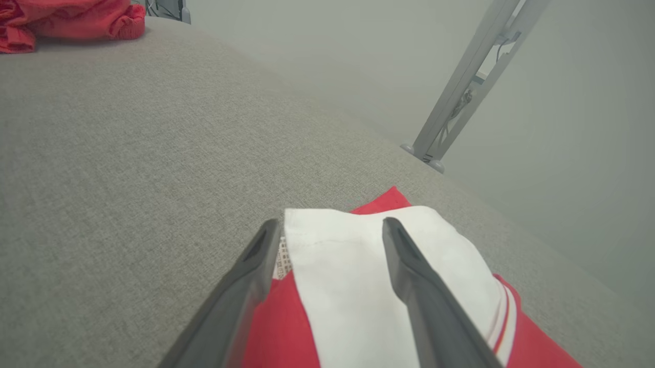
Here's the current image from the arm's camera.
Measured from the camera, the closer of the garment @ (353, 286) and point (399, 160) is the garment @ (353, 286).
Point (313, 280) has a depth from the camera of 13.6 centimeters.
Along the camera's viewing axis, point (257, 282) is 7.8 centimeters out.
Along the camera's viewing axis, point (458, 260) is 16.8 centimeters out.
From point (484, 34) to point (399, 160) it is 32.6 centimeters.
Point (281, 105) is at a depth of 27.3 centimeters.
From the lens, point (484, 34) is about 40.0 centimeters away.
